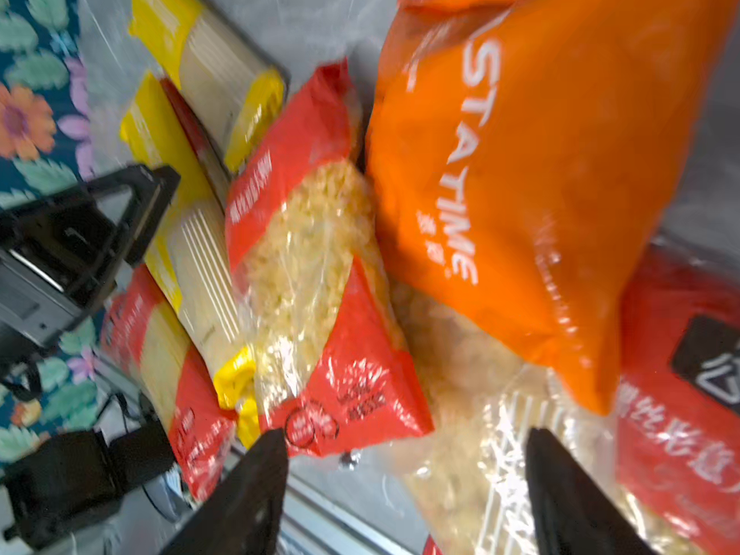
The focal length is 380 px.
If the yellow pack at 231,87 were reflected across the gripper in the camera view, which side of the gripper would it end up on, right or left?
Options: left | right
right
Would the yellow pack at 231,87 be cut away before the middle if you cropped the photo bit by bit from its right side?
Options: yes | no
no
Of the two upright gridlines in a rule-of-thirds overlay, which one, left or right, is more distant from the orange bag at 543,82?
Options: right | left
left
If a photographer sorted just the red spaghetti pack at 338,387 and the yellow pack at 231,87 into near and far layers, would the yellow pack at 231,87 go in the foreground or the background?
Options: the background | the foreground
the background
